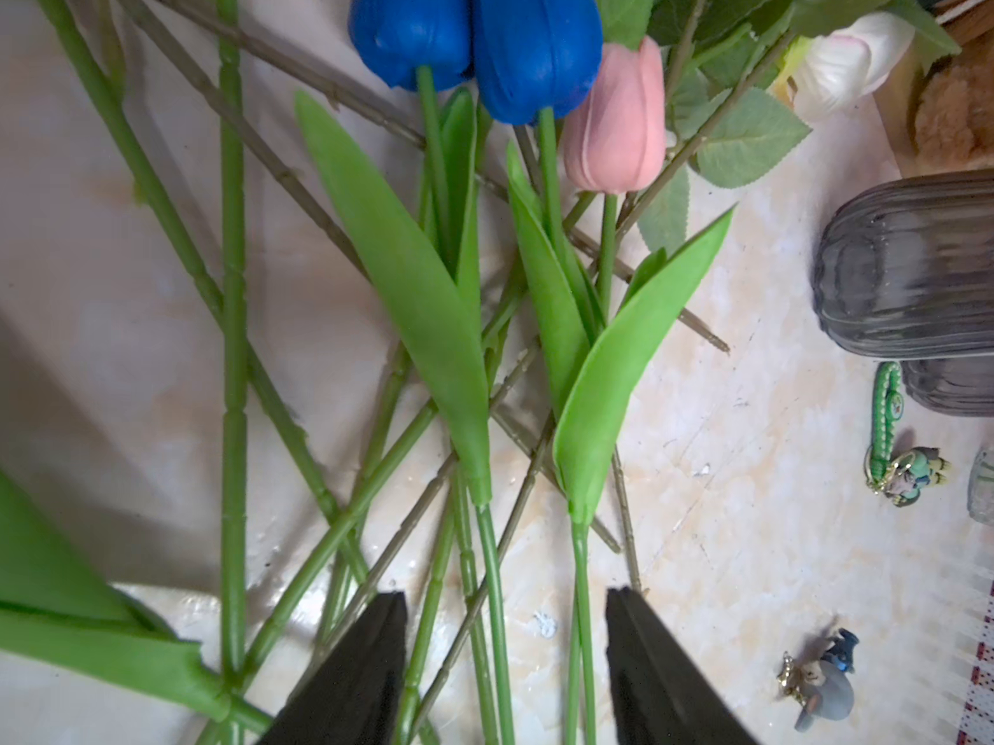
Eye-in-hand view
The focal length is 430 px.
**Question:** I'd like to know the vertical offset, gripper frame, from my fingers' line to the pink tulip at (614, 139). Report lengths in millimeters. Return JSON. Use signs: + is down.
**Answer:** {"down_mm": -88}

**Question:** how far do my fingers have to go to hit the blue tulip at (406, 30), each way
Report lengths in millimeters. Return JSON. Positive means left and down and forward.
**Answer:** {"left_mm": 25, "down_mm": -111, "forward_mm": 70}

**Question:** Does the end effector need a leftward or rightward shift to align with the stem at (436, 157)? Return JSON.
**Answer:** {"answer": "left"}

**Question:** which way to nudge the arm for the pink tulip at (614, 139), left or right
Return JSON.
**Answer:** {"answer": "right"}

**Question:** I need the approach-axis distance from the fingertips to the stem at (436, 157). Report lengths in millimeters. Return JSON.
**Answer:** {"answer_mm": 75}

